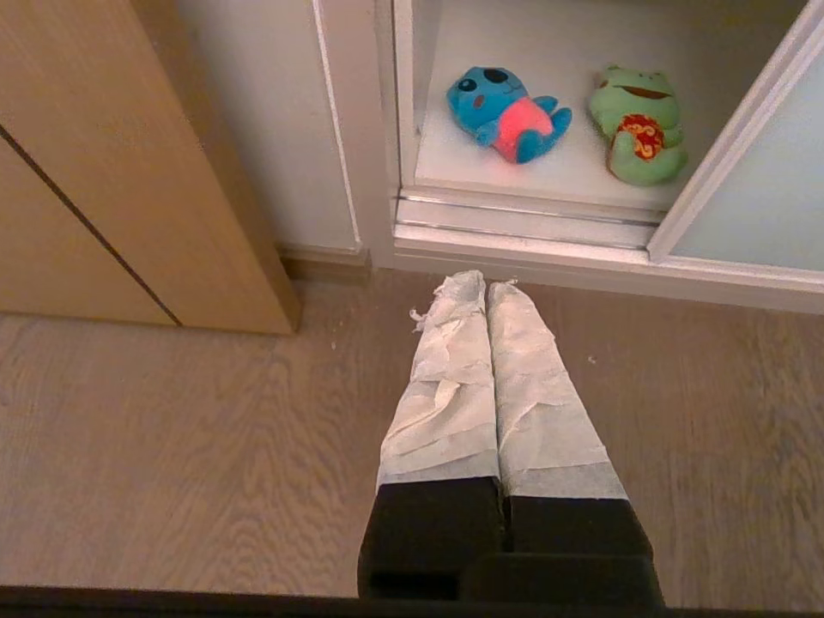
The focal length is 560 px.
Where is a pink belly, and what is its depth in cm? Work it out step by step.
Location: (508, 114)
Opposite edges: (497, 149), (541, 109)
Span in pixels = √((541 - 497)² + (149 - 109)²) = 59 px
True span ≈ 8.3 cm
Depth = focal length · true span / span in pixels = 560 · 8.3 / 59 = 78.8 cm
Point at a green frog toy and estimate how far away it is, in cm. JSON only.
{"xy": [637, 124], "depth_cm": 78.3}
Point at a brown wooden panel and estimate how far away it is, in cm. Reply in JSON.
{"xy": [49, 162], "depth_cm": 45.7}
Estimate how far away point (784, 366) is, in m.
0.800
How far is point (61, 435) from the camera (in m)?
0.736
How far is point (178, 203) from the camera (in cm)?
50.1
